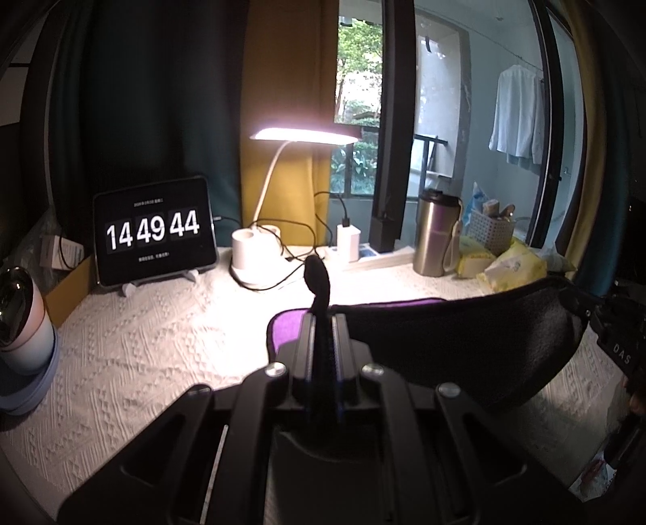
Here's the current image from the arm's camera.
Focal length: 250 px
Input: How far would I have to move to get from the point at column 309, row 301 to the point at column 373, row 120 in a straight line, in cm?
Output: 221.9 centimeters
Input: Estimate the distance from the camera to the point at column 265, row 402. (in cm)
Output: 6.3 centimeters
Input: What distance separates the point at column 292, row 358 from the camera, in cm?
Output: 8.6 centimeters
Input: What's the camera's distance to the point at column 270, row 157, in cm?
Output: 40.1 centimeters
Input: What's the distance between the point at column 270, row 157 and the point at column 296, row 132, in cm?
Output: 17.0 centimeters
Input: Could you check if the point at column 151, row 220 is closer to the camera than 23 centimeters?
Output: no
